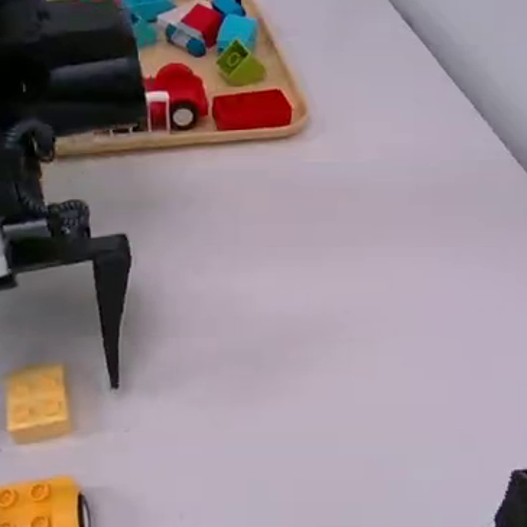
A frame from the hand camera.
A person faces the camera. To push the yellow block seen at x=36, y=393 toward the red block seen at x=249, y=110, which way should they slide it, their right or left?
left
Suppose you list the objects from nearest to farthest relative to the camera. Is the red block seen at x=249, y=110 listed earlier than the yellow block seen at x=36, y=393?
no
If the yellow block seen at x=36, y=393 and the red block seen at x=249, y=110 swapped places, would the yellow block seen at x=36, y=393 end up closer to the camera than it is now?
no
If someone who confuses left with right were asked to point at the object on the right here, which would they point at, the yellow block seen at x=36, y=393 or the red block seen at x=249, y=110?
the yellow block
